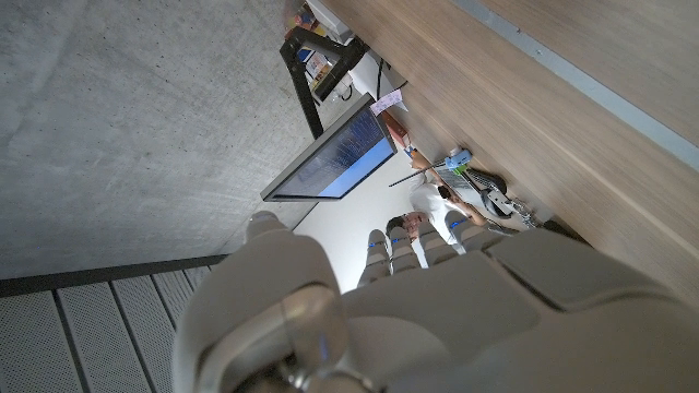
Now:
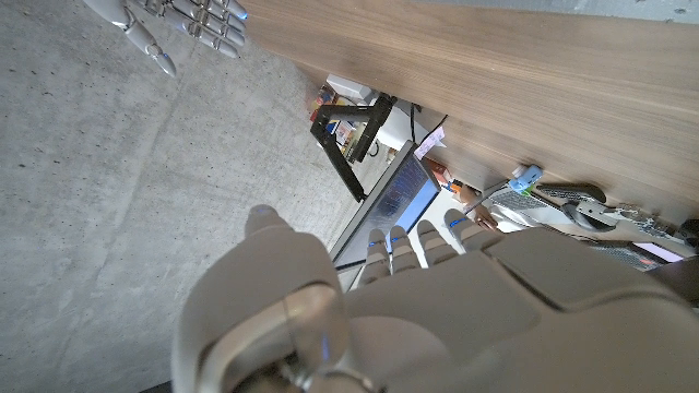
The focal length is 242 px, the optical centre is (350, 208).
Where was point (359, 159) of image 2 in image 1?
[322, 97]
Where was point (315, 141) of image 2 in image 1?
[284, 64]
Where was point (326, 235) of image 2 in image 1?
[282, 167]
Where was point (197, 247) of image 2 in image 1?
[137, 141]
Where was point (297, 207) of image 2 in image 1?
[256, 130]
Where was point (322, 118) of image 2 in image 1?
[295, 41]
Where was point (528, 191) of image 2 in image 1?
[459, 171]
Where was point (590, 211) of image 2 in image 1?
[496, 199]
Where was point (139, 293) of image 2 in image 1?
[63, 173]
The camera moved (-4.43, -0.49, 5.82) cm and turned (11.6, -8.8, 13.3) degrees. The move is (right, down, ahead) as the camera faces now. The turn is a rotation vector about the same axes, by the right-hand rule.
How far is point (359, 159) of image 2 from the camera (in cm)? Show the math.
Match in image 1: (322, 97)
Lens distortion: small, but non-square pixels can throw off triangulation
Depth by eye ~ 67.2 cm
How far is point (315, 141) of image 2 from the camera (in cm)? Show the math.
Match in image 1: (284, 64)
Lens distortion: small, but non-square pixels can throw off triangulation
Depth by eye ~ 125.1 cm
